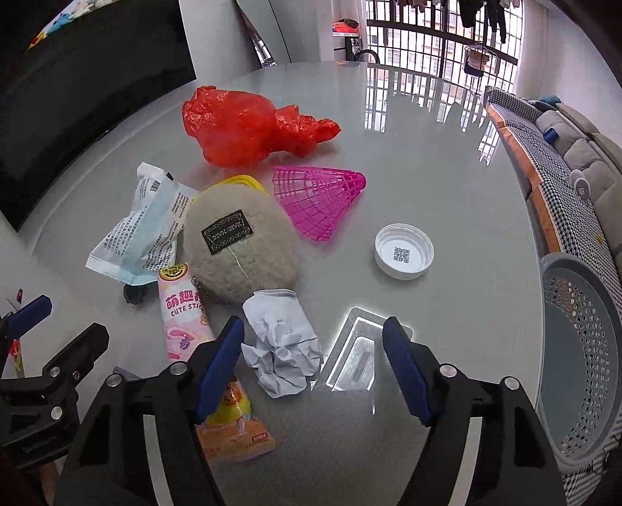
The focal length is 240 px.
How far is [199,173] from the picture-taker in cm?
24.0

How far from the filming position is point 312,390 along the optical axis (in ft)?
0.369

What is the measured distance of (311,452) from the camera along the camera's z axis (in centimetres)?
9.3

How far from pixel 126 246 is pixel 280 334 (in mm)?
123

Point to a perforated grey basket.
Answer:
(583, 350)

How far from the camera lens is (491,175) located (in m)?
0.209

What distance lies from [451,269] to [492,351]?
0.211ft

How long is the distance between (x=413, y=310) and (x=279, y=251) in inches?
3.37

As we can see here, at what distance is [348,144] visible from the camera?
24.5cm

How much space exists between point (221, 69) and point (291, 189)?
6.305 feet

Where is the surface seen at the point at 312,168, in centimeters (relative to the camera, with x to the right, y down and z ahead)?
(0.1, -7.2, 16.7)

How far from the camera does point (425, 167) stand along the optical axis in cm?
21.4

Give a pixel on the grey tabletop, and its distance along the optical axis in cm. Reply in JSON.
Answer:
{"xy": [446, 164], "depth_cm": 22.0}

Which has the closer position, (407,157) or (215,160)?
(215,160)

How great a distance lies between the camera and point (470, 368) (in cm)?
10.8

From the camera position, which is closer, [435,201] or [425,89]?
[435,201]

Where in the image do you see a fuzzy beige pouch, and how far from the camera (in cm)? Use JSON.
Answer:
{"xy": [239, 243], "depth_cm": 11.4}

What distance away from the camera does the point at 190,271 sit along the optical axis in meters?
0.132

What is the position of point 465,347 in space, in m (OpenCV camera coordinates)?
(0.092, 0.049, 0.115)

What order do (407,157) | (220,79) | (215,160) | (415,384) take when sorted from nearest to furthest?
(415,384) → (215,160) → (407,157) → (220,79)
